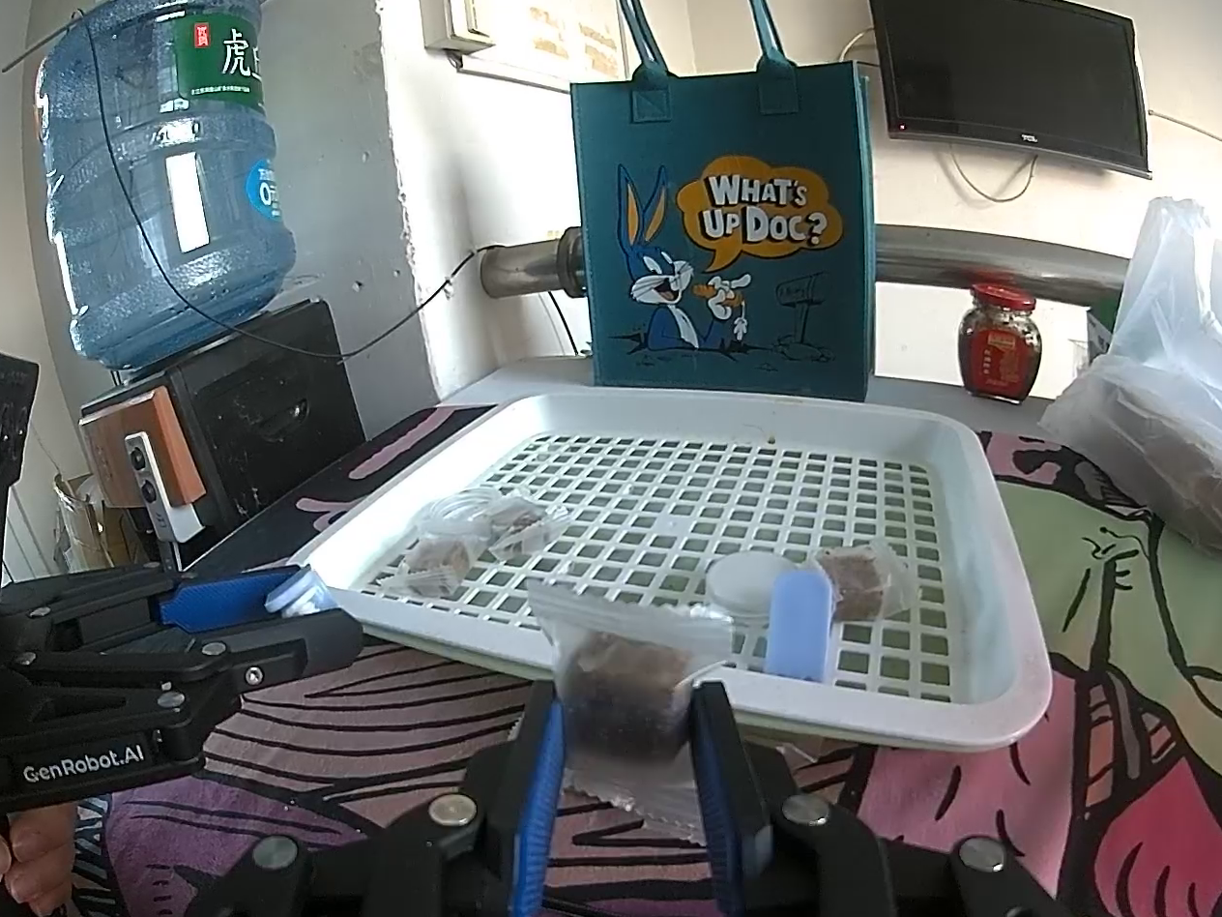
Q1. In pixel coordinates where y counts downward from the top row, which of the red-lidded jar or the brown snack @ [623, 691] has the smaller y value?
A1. the red-lidded jar

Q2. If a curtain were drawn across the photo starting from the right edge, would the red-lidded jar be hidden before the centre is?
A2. yes

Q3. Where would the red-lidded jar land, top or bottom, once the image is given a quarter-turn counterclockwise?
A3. top

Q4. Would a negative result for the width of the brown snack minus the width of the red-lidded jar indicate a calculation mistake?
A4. no

